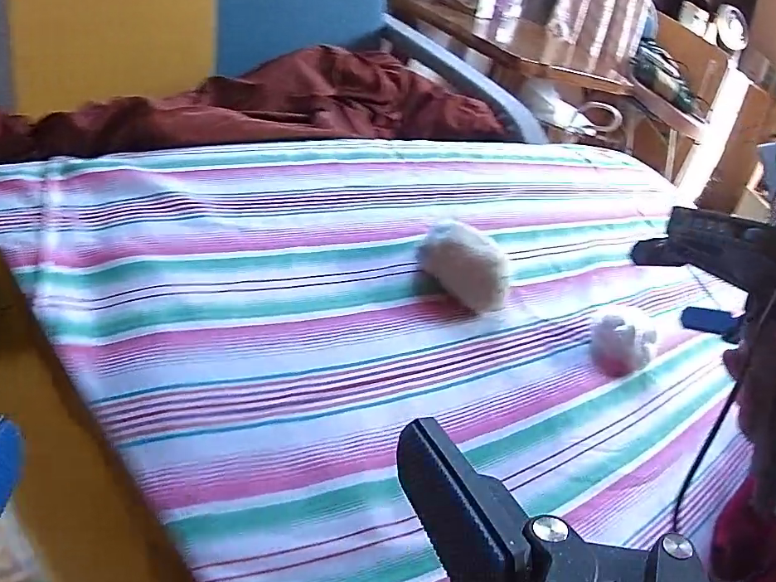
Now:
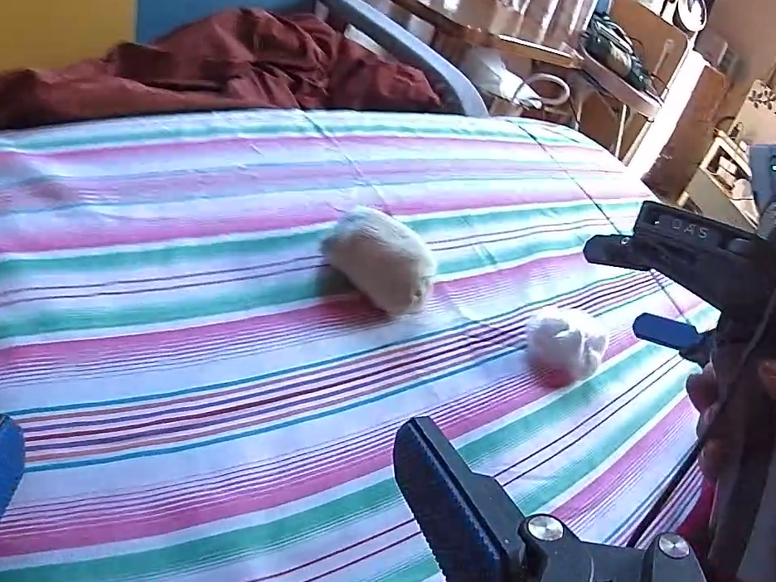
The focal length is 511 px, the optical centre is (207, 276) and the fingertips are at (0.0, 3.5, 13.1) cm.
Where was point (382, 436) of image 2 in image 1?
[473, 411]
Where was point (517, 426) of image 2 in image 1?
[586, 407]
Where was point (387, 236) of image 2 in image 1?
[472, 243]
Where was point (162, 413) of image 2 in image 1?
[292, 388]
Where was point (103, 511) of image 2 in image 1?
[247, 468]
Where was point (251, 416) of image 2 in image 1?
[368, 392]
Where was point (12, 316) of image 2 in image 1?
[152, 308]
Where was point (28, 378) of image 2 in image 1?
[173, 359]
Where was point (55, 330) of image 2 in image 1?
[193, 320]
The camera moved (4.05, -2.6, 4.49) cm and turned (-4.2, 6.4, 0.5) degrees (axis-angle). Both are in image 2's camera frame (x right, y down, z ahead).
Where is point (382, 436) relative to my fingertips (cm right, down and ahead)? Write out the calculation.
In image 1: (473, 411)
Lens distortion: too large to triangulate
Depth by eye ≈ 25.7 cm
Right of the camera ≈ 9.5 cm
Down from the camera ≈ 8.7 cm
Offset = (right, down, depth) − fingertips = (9.5, 8.7, 25.7) − (0.0, 3.5, 13.1) = (9.5, 5.2, 12.6) cm
If I closed now, would that point be between the fingertips? no
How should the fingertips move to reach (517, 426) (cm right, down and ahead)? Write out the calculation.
In image 1: (586, 407)
Lens distortion: too large to triangulate
Depth by eye ≈ 26.8 cm
Right of the camera ≈ 19.5 cm
Down from the camera ≈ 9.4 cm
Offset = (right, down, depth) − fingertips = (19.5, 9.4, 26.8) − (0.0, 3.5, 13.1) = (19.5, 5.9, 13.7) cm
If I closed now, would that point be between the fingertips? no
